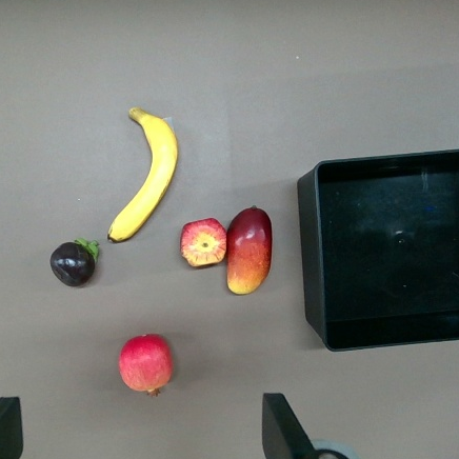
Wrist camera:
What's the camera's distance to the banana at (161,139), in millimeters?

~560 mm

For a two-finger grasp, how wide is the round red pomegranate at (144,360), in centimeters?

~7.3 cm

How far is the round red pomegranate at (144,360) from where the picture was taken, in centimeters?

~56.0 cm

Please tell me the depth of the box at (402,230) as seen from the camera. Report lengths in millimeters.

~603 mm

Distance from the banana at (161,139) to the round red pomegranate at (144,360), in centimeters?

~30.4 cm

